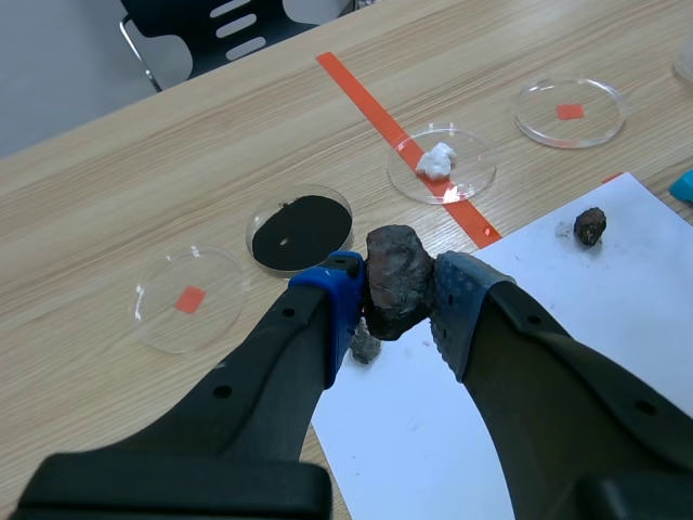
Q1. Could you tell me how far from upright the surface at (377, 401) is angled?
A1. 90°

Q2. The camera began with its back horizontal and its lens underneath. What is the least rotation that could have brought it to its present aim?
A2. 35°

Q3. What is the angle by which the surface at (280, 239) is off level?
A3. 2°

